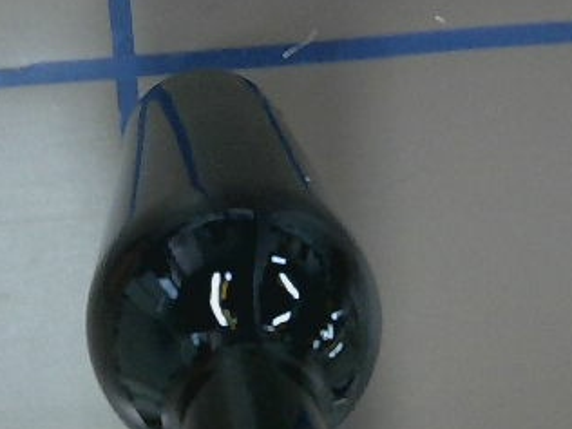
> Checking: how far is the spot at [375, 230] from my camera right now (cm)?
The spot at [375, 230] sits about 41.7 centimetres away.
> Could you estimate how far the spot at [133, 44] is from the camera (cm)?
Around 37.7 centimetres.
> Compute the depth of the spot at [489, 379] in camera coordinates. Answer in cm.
The spot at [489, 379] sits about 44.8 centimetres away.
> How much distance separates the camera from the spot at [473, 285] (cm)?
Close to 43.2 centimetres.
